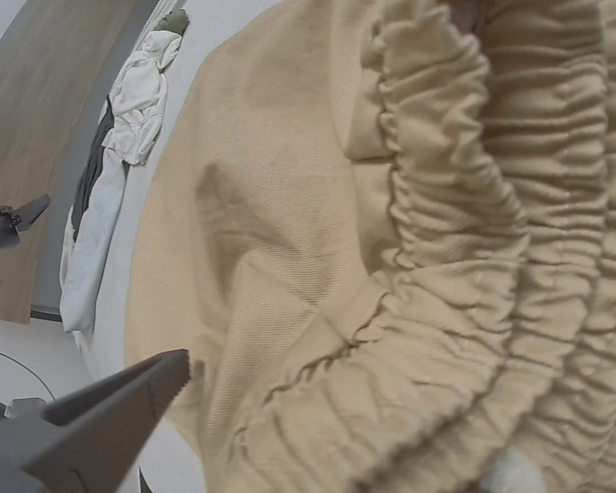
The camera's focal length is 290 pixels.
[request] Find the distance between the spot at <93, 43> and the spot at <71, 265>. Use m.
[reply] 0.884 meters.
[request] What's the range from the camera to the spot at <104, 247>? Use m.
[reply] 0.389 meters.
[request] What depth does the camera see the spot at <96, 365> at? Use m.
[reply] 0.357 meters.
[request] what's the real distance the spot at <98, 103> to the spot at <96, 365>
Use m.
[reply] 0.903 meters.
[request] Depth of the spot at <71, 265> from the viewer? Use m.
[reply] 0.451 meters.
[request] I'm wondering how far the spot at <108, 179> is from the spot at <104, 247>. Use m.
[reply] 0.115 meters.
[request] Given the spot at <108, 179> and the spot at <171, 81>, return the one closer to the camera.
[reply] The spot at <171, 81>.
